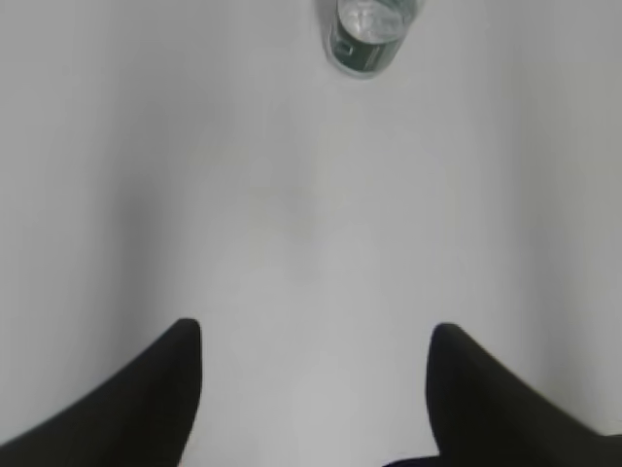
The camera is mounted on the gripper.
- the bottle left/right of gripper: right
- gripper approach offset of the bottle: 28.1 cm
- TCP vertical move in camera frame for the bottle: up
